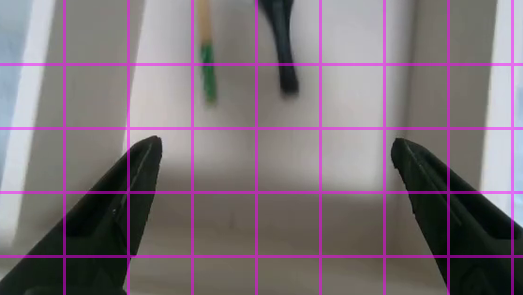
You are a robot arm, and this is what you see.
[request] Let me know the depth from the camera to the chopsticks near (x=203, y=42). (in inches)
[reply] Approximately 14.8in.
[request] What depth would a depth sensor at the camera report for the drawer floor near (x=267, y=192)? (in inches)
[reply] Approximately 14.3in.
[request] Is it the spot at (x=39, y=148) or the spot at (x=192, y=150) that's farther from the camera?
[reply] The spot at (x=192, y=150).
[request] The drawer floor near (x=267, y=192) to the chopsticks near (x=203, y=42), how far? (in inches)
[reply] Approximately 7.8in.
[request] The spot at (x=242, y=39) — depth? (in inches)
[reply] Approximately 15.0in.
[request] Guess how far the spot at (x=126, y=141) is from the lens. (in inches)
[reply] Approximately 14.5in.
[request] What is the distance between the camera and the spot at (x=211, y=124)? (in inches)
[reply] Approximately 14.6in.
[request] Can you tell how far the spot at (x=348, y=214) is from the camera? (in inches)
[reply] Approximately 14.2in.
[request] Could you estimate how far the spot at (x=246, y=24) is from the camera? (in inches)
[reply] Approximately 15.1in.
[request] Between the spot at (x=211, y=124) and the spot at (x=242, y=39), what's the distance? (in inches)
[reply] Approximately 4.4in.
